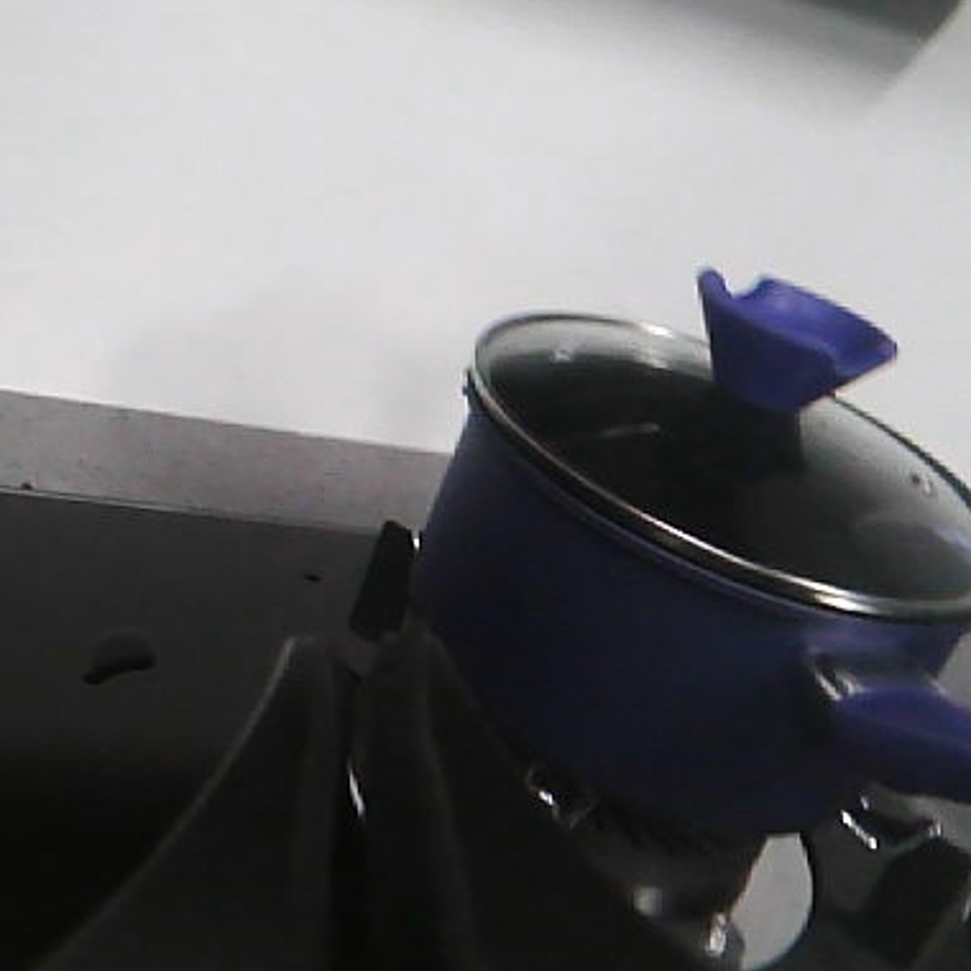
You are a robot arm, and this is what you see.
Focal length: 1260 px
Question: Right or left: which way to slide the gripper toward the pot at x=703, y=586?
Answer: right

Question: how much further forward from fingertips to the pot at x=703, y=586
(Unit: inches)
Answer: approx. 6.7 inches

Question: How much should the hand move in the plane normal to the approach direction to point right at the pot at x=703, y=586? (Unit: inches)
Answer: 3.3 inches right and 3.4 inches down

